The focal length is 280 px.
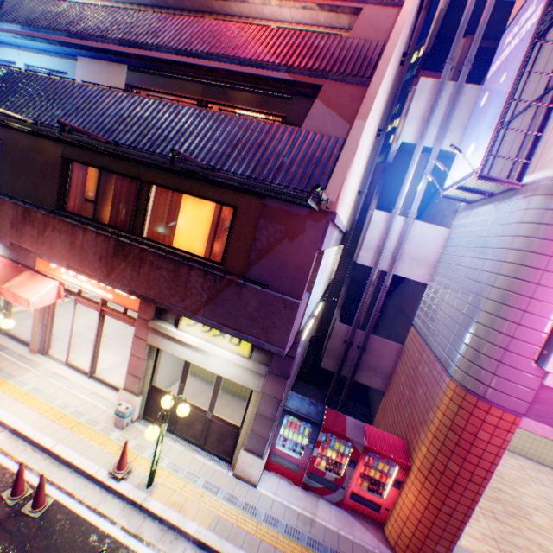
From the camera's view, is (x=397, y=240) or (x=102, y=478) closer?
(x=102, y=478)

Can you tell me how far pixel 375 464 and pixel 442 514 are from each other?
1586mm

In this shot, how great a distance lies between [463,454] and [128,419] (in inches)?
334

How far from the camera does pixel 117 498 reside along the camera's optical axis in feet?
20.8

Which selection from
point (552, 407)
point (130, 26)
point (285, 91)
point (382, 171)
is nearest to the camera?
point (552, 407)

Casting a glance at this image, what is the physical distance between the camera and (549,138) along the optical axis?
5.57 m

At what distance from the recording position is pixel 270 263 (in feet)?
18.7

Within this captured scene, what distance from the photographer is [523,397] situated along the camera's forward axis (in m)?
5.42

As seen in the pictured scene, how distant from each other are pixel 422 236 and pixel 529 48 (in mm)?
5401

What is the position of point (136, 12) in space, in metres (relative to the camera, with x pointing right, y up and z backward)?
(-4.57, 8.60, -9.01)

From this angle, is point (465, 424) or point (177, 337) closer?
point (465, 424)

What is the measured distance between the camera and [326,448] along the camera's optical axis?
7473 millimetres

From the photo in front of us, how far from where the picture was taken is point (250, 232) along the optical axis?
7.02 m

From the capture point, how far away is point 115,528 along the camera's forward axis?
5824mm

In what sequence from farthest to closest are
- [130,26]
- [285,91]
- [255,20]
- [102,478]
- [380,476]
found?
[255,20]
[130,26]
[285,91]
[380,476]
[102,478]

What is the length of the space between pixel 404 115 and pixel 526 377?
369 inches

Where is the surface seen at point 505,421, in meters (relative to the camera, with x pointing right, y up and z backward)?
(4.59, -2.91, -5.55)

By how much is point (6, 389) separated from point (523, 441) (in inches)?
773

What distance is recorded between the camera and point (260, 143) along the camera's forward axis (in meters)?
6.03

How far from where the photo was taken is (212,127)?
6398mm

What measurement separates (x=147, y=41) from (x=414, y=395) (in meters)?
13.0

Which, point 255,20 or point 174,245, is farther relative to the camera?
point 255,20

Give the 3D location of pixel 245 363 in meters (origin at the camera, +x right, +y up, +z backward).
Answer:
(-0.77, -2.17, -6.91)
